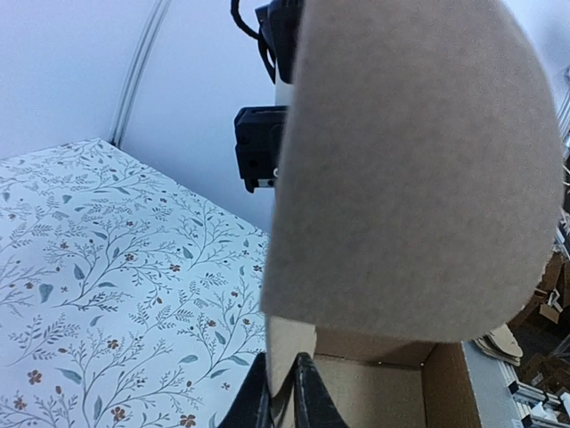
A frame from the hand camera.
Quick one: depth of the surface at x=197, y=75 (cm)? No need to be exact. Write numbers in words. sixty-nine centimetres
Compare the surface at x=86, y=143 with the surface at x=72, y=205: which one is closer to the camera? the surface at x=72, y=205
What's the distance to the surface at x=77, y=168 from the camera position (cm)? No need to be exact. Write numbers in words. fifty-five centimetres
